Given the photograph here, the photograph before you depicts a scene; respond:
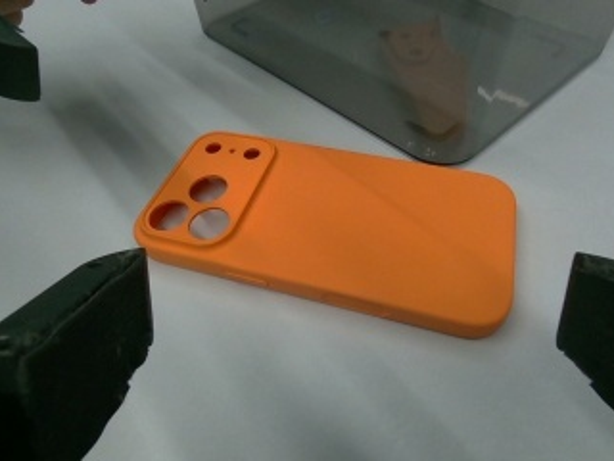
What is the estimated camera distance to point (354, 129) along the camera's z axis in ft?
0.727

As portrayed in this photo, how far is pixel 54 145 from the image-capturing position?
0.776 ft

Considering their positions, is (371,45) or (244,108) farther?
(244,108)

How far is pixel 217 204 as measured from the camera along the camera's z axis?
176 mm

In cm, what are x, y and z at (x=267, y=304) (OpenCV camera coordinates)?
(-1.5, 2.9, 16.2)

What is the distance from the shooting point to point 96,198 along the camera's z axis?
0.207m

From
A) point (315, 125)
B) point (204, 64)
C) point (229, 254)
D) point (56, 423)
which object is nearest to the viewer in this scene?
point (56, 423)

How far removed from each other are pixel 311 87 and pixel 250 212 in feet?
0.349

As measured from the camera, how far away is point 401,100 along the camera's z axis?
0.199 meters

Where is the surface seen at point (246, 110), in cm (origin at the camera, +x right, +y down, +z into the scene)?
(-3.5, -6.9, 24.0)

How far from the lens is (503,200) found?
16.8cm

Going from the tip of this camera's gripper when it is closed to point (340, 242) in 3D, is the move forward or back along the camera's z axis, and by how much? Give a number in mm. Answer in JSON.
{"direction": "forward", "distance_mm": 50}

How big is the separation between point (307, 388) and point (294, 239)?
0.056 m

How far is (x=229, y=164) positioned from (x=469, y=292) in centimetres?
11.6

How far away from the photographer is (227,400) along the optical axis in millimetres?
140

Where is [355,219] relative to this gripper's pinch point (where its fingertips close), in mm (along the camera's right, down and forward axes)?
(9, -13, 56)

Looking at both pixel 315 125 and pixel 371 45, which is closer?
pixel 371 45

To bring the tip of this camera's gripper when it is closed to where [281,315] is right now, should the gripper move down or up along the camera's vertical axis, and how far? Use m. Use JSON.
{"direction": "down", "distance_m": 0.024}

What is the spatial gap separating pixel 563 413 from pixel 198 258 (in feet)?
0.445

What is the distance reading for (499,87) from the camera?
0.571 ft

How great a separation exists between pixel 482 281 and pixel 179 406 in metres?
0.114

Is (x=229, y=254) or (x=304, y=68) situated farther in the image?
(x=304, y=68)

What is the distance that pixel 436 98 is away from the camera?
180 mm

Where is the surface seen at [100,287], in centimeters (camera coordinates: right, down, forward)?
(-3.3, 0.9, 6.7)

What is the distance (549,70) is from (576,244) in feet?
0.301

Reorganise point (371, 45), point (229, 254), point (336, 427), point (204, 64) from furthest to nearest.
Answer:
point (204, 64), point (371, 45), point (229, 254), point (336, 427)

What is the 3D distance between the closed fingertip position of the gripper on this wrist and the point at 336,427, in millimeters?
58
